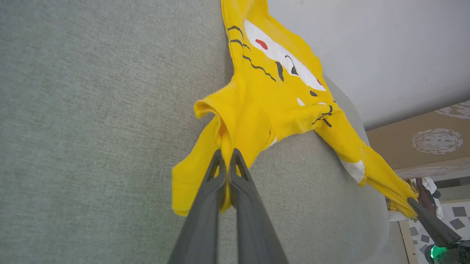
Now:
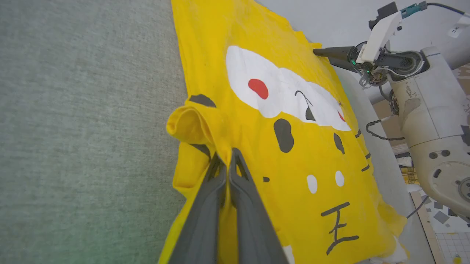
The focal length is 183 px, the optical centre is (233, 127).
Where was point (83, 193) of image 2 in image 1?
[157, 131]
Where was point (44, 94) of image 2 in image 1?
[141, 70]
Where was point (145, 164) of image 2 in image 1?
[190, 123]
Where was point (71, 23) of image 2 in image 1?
[155, 31]
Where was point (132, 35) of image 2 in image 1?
[189, 43]
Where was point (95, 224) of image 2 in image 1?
[160, 150]
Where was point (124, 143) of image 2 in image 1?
[180, 108]
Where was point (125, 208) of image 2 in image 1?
[177, 145]
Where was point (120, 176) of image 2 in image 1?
[177, 126]
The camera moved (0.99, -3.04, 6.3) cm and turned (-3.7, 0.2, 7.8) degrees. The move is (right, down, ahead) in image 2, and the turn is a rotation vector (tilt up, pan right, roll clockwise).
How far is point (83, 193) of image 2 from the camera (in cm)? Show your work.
Match in image 1: (157, 131)
Lens distortion: small
With the camera's turn undone = (157, 131) rotated by (3.7, -0.2, -7.8) degrees = (157, 130)
Shift in x = 157 − 83 = 74 px
Pixels from centre = 157 − 233 = -76 px
Depth = (focal length × move right − pixels from centre × move ahead) ÷ shift = (183 × 0.99 − (-76) × 6.3) ÷ 74 = (181.17 − (-478.8)) ÷ 74 = 659.97 ÷ 74 = 8.9 cm
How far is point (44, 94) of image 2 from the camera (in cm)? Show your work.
Match in image 1: (141, 70)
Lens distortion: too large to triangulate
Depth ≈ 8.8 cm
